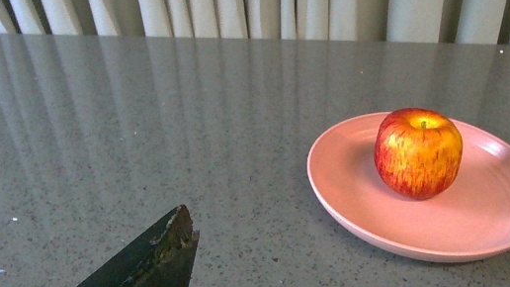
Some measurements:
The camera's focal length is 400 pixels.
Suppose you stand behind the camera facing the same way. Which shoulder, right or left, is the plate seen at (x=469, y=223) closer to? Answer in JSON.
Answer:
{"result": "right"}
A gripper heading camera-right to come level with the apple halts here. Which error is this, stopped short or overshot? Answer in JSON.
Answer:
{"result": "stopped short"}
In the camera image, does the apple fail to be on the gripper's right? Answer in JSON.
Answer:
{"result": "no"}
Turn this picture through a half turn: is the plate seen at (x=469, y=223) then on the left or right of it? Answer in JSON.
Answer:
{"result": "left"}
